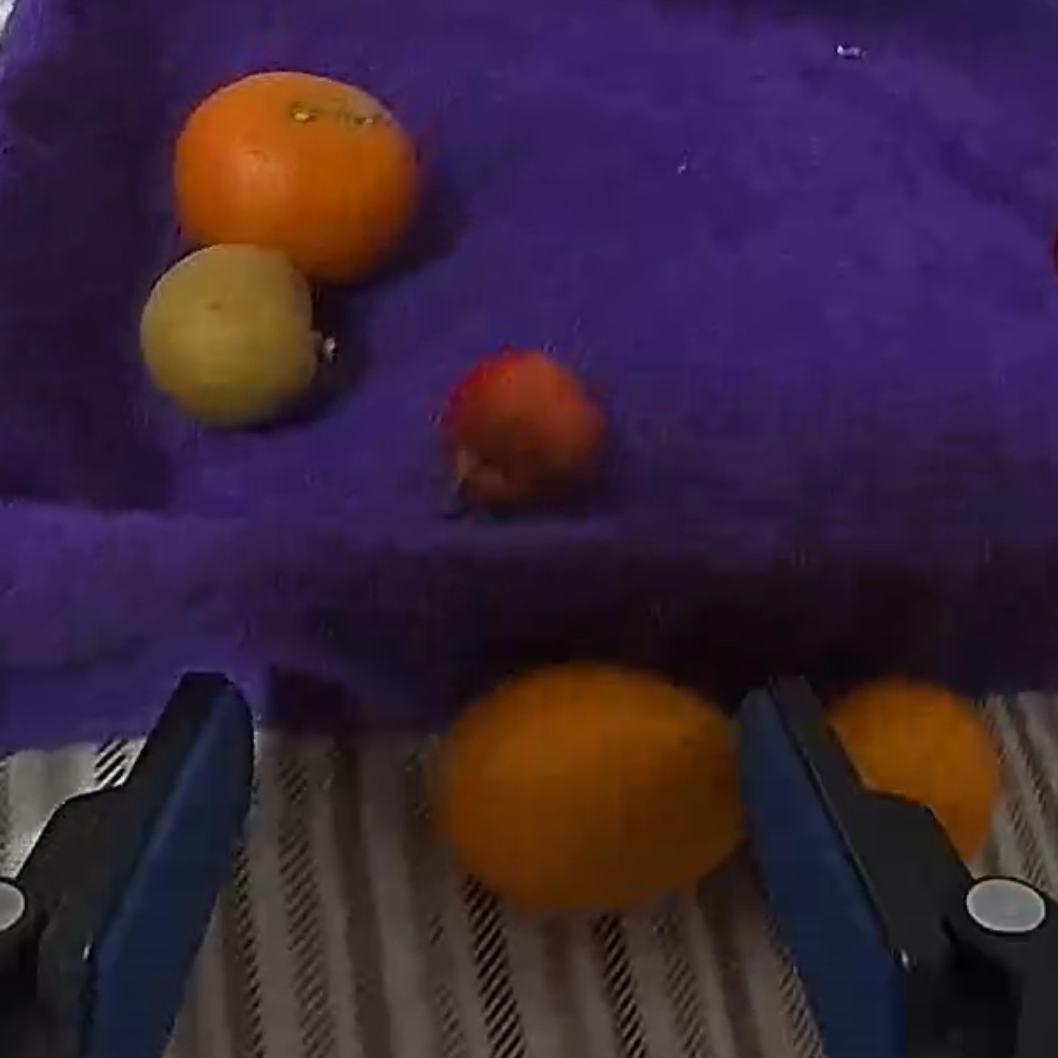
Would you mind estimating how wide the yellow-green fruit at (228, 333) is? 2.6cm
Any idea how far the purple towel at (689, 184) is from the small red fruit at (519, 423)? 9.9cm
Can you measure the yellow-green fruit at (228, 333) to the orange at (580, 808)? 8.0cm
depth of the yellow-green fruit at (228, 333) 14.8cm
